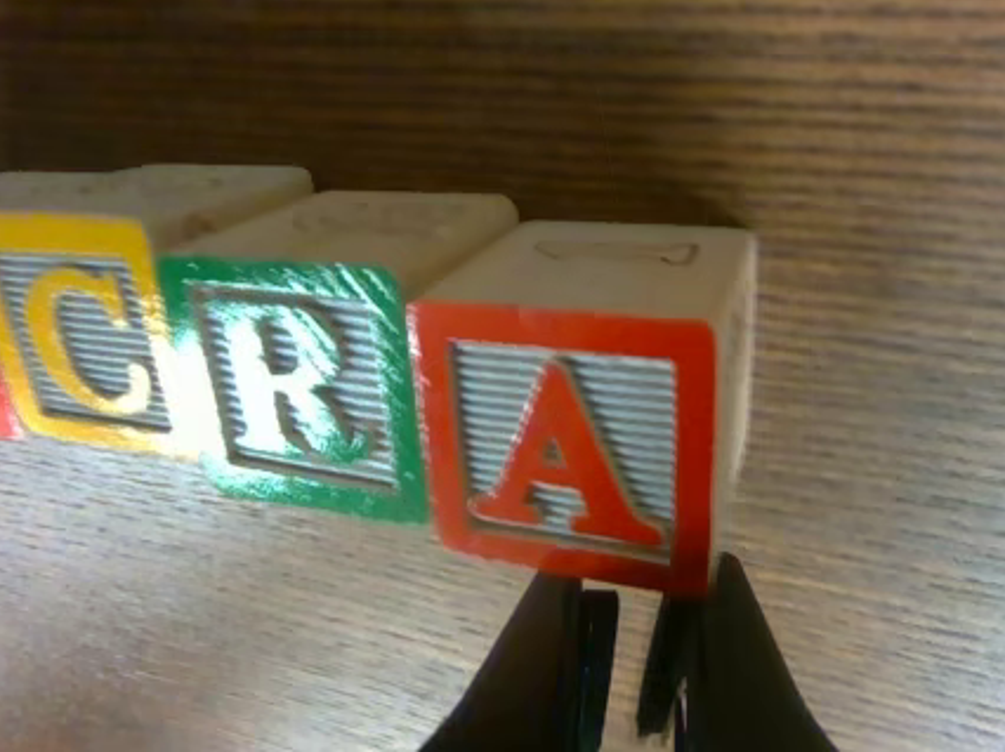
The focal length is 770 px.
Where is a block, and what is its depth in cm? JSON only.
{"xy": [293, 288], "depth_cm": 7.7}
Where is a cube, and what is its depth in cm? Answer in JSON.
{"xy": [57, 260], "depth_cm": 8.7}
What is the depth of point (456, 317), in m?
0.072
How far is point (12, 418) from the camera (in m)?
0.100
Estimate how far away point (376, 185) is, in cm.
10.6
